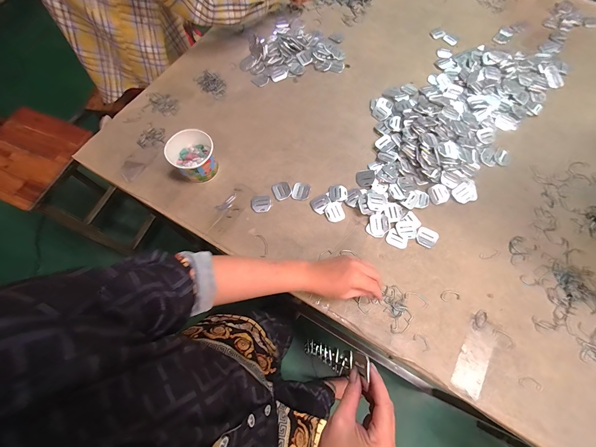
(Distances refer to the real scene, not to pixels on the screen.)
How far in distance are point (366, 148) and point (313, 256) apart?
0.288 m

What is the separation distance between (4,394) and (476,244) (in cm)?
65.3

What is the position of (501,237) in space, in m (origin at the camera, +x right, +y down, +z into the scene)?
(0.410, 0.028, 0.535)

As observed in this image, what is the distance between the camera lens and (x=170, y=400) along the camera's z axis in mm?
255

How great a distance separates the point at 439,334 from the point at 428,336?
0.021 meters

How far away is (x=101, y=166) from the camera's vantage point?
1.930 ft

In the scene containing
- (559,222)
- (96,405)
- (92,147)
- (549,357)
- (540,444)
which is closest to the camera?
(96,405)

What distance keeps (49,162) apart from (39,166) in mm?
34

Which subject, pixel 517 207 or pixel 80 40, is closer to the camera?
pixel 517 207

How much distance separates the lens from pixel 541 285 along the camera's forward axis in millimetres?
497

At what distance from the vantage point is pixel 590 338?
462mm

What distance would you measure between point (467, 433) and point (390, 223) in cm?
115.8

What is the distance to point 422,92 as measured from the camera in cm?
68.0

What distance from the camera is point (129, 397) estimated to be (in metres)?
0.224

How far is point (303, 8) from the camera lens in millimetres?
823

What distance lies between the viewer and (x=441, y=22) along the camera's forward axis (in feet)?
2.628

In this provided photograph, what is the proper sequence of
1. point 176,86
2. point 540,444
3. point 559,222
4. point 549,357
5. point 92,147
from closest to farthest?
point 540,444 < point 549,357 < point 559,222 < point 92,147 < point 176,86

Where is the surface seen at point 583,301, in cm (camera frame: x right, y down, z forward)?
(52.3, 14.4, 48.8)

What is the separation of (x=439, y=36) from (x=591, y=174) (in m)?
0.532

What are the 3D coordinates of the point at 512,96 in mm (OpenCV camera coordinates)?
(540, -319, 671)

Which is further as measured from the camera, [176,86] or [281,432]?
[176,86]

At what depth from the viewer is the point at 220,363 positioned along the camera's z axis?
351 millimetres

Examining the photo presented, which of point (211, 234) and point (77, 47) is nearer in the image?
point (211, 234)
